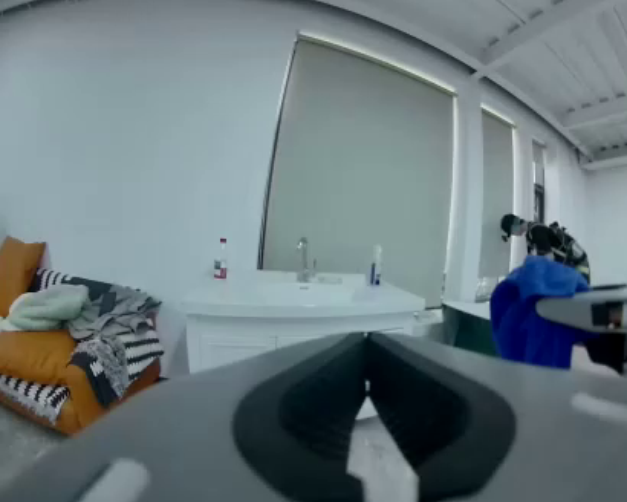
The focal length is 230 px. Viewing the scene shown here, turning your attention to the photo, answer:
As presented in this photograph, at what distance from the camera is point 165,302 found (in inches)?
49.88

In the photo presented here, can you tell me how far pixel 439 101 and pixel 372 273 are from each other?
171.8 centimetres

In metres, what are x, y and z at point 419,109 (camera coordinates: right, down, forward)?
(0.878, -1.209, 1.593)

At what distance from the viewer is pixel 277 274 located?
1329 millimetres

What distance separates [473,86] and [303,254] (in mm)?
2225

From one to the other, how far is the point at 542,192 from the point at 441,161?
1.981 m

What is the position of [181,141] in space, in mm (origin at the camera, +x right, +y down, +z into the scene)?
(-781, -594, 1183)

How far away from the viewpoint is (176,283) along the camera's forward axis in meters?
1.270

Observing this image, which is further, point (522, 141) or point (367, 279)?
point (522, 141)

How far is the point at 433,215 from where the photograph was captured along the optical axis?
1722 mm

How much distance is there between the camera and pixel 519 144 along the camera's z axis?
180.1cm

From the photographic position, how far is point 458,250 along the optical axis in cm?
169.4

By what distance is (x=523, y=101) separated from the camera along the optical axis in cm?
152.1

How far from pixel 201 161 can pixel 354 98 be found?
1161 mm

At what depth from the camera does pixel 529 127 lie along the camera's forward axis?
5.690ft

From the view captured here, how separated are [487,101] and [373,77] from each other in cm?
127.1

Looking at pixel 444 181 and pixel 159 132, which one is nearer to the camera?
pixel 159 132

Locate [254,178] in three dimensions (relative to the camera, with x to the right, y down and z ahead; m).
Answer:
(-0.348, -0.410, 1.294)

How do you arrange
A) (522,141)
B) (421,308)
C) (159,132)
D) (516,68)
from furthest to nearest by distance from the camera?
(522,141)
(516,68)
(159,132)
(421,308)

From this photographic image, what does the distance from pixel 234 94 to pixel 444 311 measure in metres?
1.931

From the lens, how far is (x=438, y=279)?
1.805 m

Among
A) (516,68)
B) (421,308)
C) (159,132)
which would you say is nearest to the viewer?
(421,308)

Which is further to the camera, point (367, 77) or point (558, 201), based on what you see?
point (558, 201)
